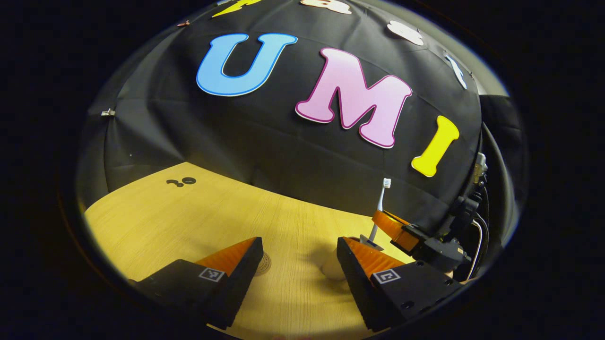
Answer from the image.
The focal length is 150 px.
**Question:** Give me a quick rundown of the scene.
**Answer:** The wrist view looks over a light wood tabletop with a black cloth backdrop behind it, decorated with big colorful letters including U, M and I. Two black and orange jaws reach in from the bottom, and another orange and black device on the right is next to an upright white item that looks like a toothbrush. There's also a small dark object on the left part of the table.

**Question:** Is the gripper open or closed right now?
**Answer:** The gripper is open, with a clear gap between its two jaws.

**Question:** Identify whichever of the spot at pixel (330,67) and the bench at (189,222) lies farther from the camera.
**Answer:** the spot at pixel (330,67)

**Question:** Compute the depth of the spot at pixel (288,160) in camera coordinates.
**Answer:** 20.2 inches

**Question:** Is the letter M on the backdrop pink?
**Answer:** Yes, the M is pink.

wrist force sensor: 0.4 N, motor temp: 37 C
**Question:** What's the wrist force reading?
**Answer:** The wrist force sensor reads 0.4 N.

